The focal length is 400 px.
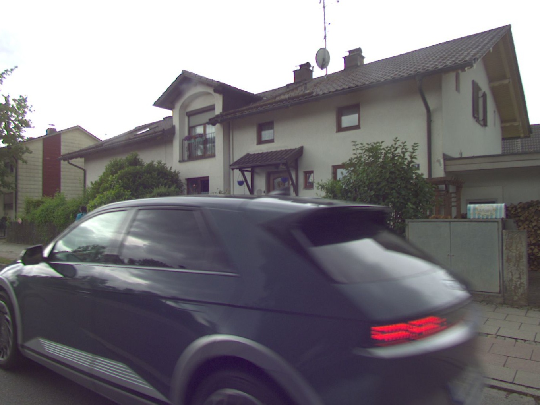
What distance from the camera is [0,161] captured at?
26169 mm

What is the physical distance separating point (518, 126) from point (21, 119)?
99.6ft

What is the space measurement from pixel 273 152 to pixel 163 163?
20.8 feet

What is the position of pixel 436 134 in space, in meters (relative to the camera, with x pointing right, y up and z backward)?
(4.35, 1.74, -11.07)

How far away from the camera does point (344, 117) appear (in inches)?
505

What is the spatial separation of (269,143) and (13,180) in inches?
981

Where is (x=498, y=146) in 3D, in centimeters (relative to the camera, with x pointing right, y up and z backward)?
(944, 228, -1772)

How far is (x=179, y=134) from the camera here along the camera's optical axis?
55.2ft

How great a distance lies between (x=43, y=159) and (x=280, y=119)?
80.5 feet

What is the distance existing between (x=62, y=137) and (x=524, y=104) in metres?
30.9

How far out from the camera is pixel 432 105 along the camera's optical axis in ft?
36.6

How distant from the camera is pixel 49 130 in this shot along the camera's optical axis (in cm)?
3424

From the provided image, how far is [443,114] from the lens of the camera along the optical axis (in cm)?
1100

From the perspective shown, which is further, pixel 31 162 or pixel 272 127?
pixel 31 162

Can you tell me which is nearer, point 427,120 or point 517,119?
point 427,120

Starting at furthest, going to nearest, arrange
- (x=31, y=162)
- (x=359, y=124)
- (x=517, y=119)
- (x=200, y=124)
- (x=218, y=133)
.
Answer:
(x=31, y=162), (x=517, y=119), (x=200, y=124), (x=218, y=133), (x=359, y=124)

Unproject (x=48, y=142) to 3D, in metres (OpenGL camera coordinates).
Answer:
(-17.99, 4.76, -30.45)

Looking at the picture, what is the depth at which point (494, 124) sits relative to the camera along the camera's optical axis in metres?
17.3

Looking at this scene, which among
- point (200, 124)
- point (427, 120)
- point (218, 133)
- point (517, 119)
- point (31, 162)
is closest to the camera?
point (427, 120)

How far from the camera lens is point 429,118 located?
11.1 meters

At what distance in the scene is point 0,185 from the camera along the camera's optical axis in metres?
26.2

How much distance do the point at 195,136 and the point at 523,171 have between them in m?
10.9

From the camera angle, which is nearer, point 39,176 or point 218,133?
point 218,133
